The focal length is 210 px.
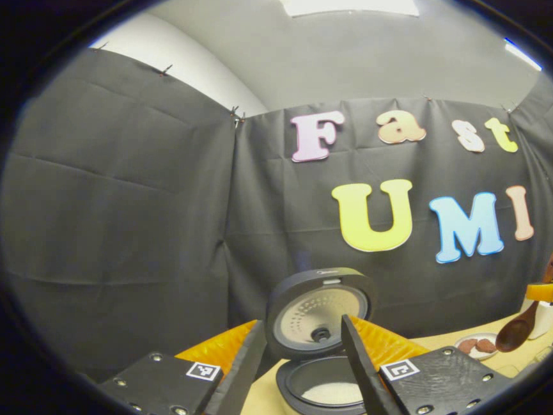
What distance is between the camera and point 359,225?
2.627ft

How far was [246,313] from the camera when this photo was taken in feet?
2.928

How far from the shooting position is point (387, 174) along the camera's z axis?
81.5 centimetres

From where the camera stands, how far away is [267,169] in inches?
41.23

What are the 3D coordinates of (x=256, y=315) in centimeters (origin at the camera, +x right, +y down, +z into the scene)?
(-11.8, 60.2, 87.8)

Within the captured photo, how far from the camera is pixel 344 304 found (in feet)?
1.159

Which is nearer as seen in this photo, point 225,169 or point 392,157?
point 392,157

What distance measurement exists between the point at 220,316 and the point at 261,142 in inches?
41.60

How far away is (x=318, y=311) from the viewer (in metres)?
0.352

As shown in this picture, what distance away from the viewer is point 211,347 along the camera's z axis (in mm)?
98

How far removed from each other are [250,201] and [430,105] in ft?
4.048

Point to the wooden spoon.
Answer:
(516, 330)

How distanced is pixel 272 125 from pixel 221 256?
86.8 cm

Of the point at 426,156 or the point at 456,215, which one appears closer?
the point at 456,215

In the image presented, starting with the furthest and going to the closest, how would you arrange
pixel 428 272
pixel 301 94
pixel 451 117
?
pixel 301 94 → pixel 451 117 → pixel 428 272

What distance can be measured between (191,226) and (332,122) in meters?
0.924

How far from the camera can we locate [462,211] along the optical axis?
2.004ft

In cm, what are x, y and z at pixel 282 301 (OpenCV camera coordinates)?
(0.7, 17.8, 30.9)
